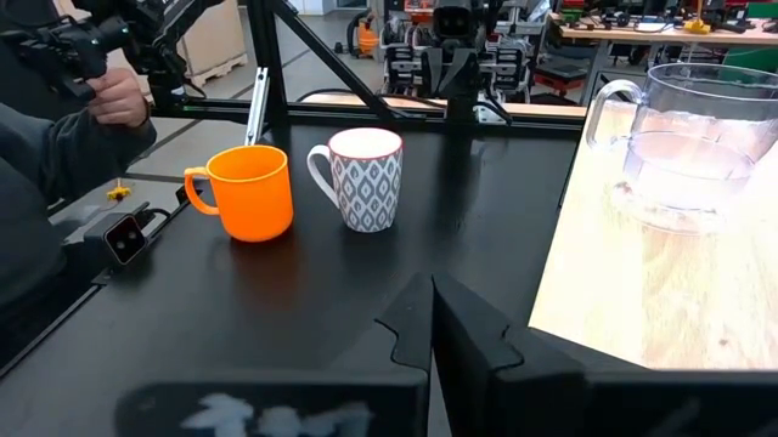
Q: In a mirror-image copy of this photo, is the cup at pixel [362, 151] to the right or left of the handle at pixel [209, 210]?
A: left
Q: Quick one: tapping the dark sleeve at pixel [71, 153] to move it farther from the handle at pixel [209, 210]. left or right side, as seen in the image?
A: right
